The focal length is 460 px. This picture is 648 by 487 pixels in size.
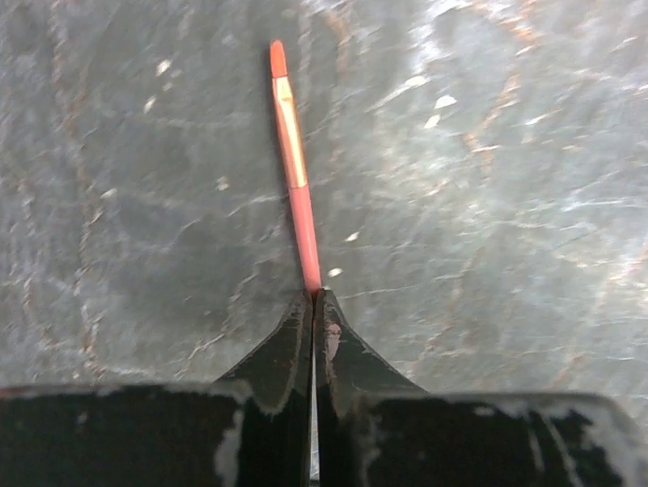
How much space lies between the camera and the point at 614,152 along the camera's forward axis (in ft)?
0.437

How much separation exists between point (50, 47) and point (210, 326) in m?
0.094

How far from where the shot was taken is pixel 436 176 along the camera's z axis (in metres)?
0.135

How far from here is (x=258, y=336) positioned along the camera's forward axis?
15.9 cm

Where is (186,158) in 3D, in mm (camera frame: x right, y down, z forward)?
(-39, -24, 129)

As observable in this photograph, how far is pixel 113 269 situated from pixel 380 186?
0.088 metres

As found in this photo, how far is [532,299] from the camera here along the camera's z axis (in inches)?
6.17

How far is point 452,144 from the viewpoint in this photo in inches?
5.13

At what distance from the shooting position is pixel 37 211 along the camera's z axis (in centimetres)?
13.4

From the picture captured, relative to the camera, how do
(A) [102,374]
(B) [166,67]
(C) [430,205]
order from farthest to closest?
1. (A) [102,374]
2. (C) [430,205]
3. (B) [166,67]

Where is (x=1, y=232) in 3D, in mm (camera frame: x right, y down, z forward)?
(-98, -3, 137)

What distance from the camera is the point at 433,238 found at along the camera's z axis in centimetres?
14.4

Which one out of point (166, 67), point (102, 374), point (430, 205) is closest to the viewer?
point (166, 67)

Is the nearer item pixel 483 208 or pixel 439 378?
pixel 483 208

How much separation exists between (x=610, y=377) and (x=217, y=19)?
0.606ft

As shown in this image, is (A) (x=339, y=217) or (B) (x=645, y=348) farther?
(B) (x=645, y=348)

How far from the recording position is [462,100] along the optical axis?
125mm

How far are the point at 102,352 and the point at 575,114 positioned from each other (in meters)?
0.169

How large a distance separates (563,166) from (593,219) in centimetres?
2.2

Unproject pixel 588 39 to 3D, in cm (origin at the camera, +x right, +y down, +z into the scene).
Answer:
(6.9, -5.3, 11.9)

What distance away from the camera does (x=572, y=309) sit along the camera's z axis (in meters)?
0.159

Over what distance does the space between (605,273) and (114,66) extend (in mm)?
162

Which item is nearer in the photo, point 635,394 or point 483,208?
point 483,208
